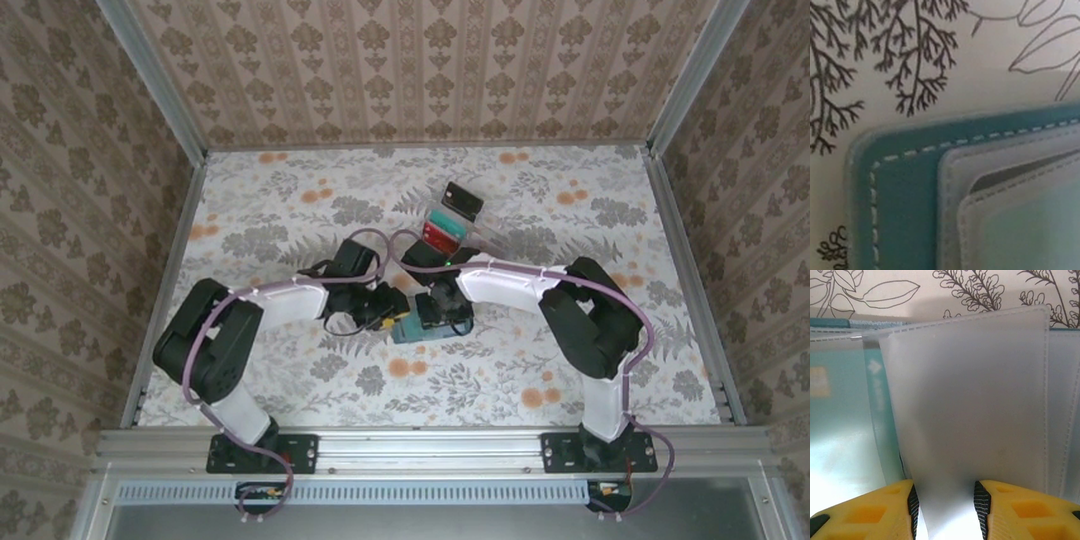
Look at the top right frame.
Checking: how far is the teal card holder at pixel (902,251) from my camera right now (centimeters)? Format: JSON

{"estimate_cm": 8.1}

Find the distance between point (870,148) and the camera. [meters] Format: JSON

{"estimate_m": 0.075}

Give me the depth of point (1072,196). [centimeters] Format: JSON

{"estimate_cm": 9.3}

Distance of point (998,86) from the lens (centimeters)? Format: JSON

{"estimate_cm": 9.0}

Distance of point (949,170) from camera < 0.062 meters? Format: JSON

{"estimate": false}

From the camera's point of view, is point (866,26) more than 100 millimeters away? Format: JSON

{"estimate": false}

